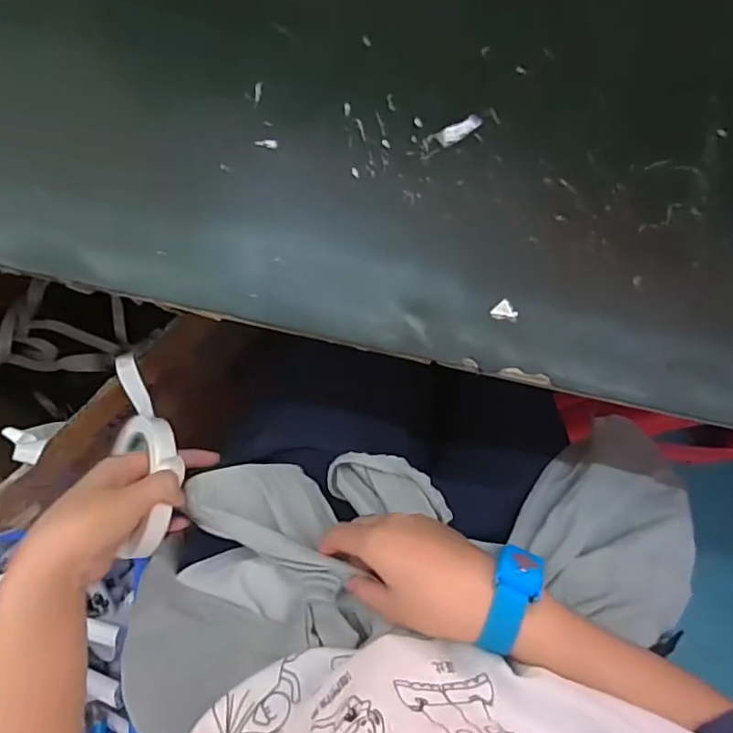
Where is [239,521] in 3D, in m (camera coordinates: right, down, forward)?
(-0.091, 0.112, 0.404)

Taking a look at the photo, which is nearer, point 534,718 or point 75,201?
point 534,718

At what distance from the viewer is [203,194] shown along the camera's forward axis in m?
0.336

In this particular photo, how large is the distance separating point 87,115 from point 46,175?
0.043m

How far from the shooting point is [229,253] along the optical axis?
1.092 ft

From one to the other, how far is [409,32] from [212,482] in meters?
0.329

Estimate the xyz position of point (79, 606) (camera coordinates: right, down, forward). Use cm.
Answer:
(-18.0, 15.1, 35.5)

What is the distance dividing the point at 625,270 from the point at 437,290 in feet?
0.394

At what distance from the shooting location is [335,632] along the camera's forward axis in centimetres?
36.5

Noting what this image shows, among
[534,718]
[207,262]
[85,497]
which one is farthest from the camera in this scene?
[85,497]

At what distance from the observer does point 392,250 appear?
341mm

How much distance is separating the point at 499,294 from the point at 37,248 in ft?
0.881

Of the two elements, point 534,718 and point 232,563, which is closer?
point 534,718

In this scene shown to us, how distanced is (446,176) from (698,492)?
52.44 inches

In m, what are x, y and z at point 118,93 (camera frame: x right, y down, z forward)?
(-0.144, -0.160, 0.343)

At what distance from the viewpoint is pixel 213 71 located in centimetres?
34.8

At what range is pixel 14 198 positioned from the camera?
335 millimetres

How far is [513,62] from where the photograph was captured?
35.9 cm

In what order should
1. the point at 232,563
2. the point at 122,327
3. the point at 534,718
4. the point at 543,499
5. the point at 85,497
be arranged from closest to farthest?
1. the point at 534,718
2. the point at 85,497
3. the point at 232,563
4. the point at 543,499
5. the point at 122,327

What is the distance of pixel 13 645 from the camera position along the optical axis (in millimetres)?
322

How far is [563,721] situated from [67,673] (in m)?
0.287

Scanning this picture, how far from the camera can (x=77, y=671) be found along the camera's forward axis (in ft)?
1.134
